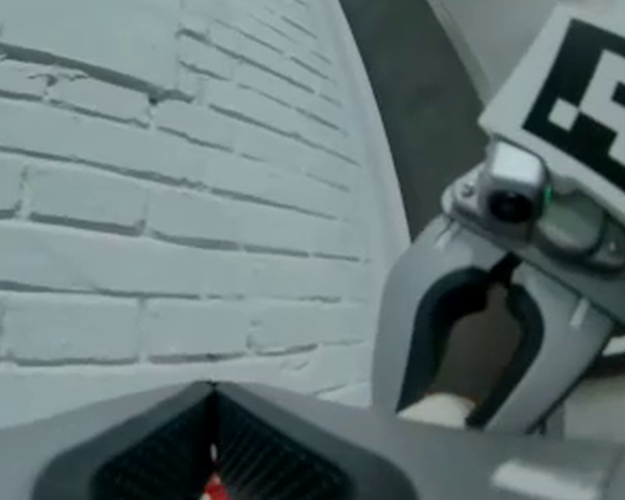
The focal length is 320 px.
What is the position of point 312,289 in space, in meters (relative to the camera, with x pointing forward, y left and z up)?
(0.461, -0.001, -0.055)

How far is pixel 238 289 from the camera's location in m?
0.365

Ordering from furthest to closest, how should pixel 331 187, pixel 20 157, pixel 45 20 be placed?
1. pixel 331 187
2. pixel 45 20
3. pixel 20 157

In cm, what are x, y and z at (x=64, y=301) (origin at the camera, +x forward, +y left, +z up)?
(21.9, 21.0, -5.1)

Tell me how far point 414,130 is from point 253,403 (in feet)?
2.146

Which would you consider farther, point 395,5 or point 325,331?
point 395,5

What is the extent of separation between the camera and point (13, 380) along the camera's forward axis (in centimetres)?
17.5

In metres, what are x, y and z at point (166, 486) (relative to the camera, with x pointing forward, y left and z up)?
(0.071, 0.034, -0.066)

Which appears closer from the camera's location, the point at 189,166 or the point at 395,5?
the point at 189,166

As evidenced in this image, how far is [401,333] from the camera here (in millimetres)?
157

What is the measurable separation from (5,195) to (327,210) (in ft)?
1.453

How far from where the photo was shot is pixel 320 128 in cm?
57.3

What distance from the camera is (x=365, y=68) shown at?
0.721m

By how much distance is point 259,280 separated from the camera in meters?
0.392

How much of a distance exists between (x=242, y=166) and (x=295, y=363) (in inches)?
10.54

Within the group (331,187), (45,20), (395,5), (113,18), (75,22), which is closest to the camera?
(45,20)

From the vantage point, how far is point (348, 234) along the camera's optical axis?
555mm

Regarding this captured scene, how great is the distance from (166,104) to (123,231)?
0.583 feet

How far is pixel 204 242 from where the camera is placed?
34.3cm

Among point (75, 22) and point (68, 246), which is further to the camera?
point (75, 22)

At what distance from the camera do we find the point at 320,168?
541mm

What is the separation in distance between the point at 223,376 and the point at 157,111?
1.047 feet

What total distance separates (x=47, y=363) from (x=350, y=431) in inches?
10.36
